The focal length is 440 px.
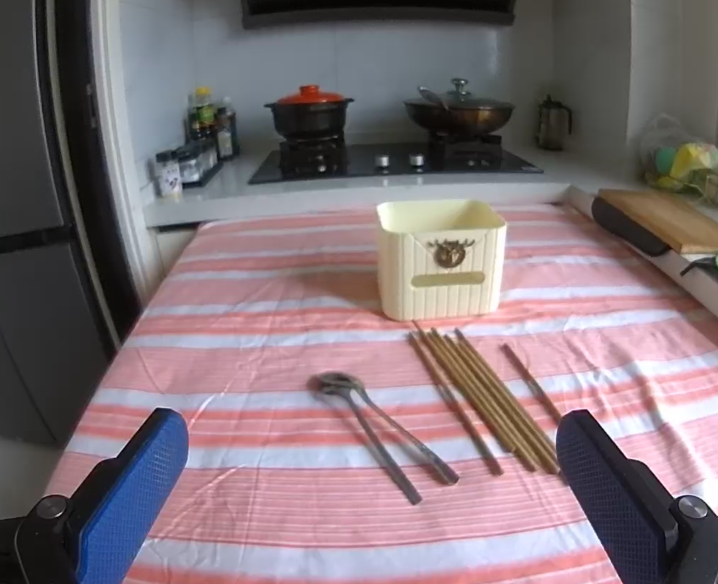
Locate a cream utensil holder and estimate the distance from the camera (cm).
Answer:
(440, 268), 53.8 cm

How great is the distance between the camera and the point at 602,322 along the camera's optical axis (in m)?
0.54

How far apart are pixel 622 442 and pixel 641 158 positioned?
93.7 cm

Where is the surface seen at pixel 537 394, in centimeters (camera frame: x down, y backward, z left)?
(11.0, -43.4, -19.1)

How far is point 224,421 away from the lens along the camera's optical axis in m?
0.42

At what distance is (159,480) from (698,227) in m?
0.91

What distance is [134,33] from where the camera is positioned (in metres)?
0.80

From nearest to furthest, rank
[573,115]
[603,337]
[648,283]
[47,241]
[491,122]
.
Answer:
[603,337] → [648,283] → [47,241] → [491,122] → [573,115]

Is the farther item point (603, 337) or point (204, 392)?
point (603, 337)

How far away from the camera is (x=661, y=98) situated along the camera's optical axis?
0.92 m

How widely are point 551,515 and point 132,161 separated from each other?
0.99 m

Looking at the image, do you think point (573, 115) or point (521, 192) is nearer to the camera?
point (521, 192)

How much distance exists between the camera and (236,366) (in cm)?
50.2

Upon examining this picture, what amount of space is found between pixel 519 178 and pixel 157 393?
0.91 m

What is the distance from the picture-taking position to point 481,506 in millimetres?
320

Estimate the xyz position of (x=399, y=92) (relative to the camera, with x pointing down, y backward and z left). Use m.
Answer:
(-0.675, -1.372, -0.133)

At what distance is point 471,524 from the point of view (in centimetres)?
30.4

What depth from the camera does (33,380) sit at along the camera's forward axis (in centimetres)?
107.7
